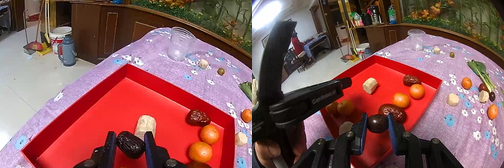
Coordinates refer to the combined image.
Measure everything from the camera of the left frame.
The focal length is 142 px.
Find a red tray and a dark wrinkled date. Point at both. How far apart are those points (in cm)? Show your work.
Red tray: pixel (75, 113), depth ~ 18.8 cm
Dark wrinkled date: pixel (131, 144), depth ~ 11.1 cm
Gap in the image plane ~ 7.9 cm
Depth gap = 18.8 - 11.1 = 7.7 cm
Straight-line distance = sqrt(gap in the image plane**2 + depth gap**2) = sqrt(7.9**2 + 7.7**2) = 11.0 cm
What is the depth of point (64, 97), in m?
0.22
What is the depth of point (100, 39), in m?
1.42
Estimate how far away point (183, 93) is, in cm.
24.3
